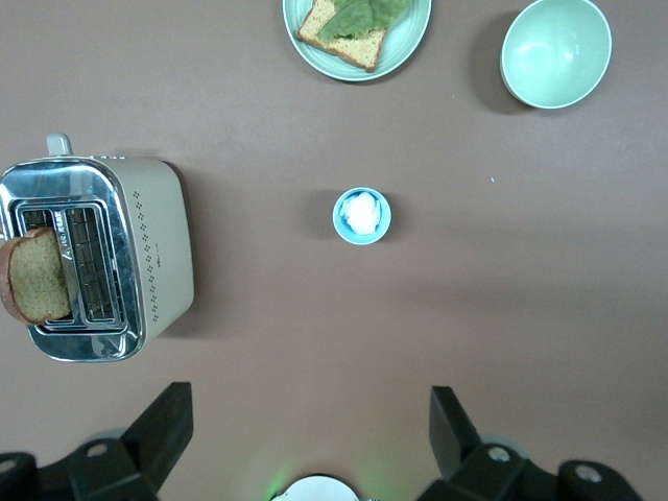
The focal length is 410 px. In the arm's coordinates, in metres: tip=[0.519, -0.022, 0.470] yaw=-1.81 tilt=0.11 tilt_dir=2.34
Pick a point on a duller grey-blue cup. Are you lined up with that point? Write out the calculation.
Duller grey-blue cup: pixel (360, 217)
Where the gripper would land: (348, 240)
Error right in the image ≈ 0.020 m
Error up in the image ≈ 0.038 m
Image right, in the arm's axes = (cos(yaw), sin(yaw)) = (cos(-1.81), sin(-1.81)) = (-0.237, -0.972)
Image up, in the arm's axes = (-sin(yaw), cos(yaw)) = (0.972, -0.237)
Move = error right × image right + error up × image up = 0.020 × (-0.237, -0.972) + 0.038 × (0.972, -0.237) = (0.032, -0.028) m
Target = tip + move = (0.519, -0.022) + (0.032, -0.028) = (0.551, -0.050) m
Distance to move = √(0.032² + (-0.028)²) = 0.043 m
Lined up (within 0.02 m)? 0.043 ≥ 0.02, so no
